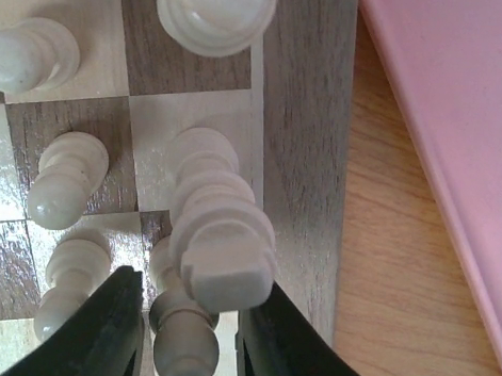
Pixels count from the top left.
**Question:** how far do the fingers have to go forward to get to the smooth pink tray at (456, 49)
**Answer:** 5.4 cm

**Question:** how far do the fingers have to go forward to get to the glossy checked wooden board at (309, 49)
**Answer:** 3.0 cm

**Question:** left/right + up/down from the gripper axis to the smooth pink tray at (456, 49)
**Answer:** Right 7.8 cm, up 4.4 cm

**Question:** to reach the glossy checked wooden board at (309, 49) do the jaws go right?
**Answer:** Yes

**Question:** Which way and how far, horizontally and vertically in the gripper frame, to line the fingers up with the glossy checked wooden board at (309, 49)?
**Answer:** Right 2.7 cm, up 4.9 cm

